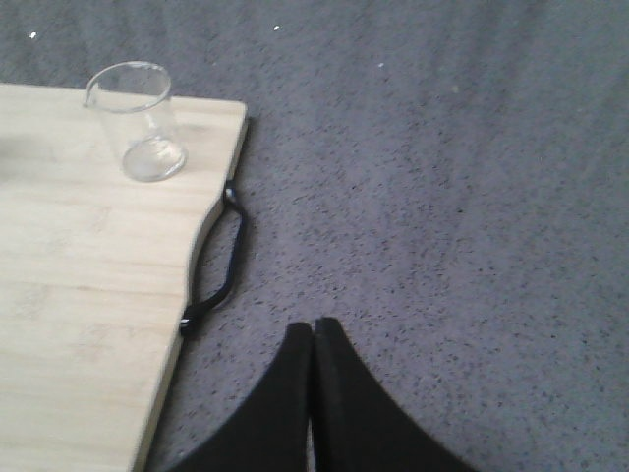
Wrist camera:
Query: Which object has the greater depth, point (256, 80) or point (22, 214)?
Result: point (256, 80)
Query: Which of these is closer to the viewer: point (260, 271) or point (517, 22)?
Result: point (260, 271)
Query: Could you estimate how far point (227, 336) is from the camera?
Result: 27.5 centimetres
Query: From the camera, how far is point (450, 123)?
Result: 40.1 centimetres
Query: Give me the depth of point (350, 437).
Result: 6.8 centimetres
